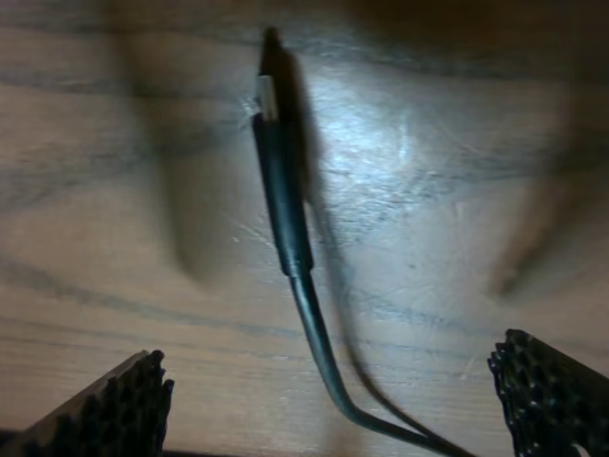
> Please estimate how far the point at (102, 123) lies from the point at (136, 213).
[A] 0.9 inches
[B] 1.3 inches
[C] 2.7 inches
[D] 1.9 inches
[A]
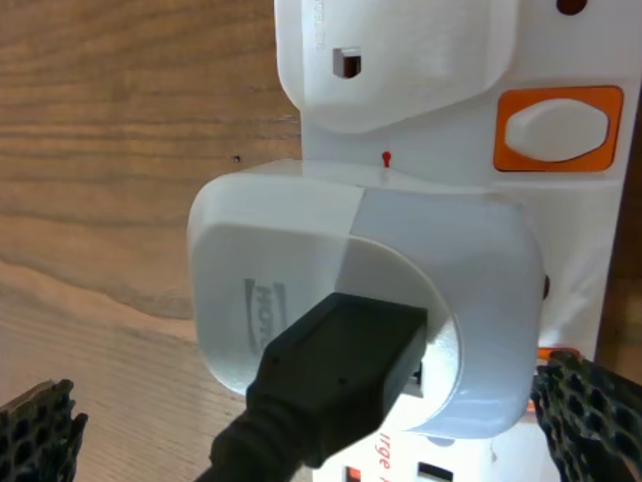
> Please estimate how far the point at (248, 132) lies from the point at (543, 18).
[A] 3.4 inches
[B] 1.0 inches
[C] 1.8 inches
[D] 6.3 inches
[A]
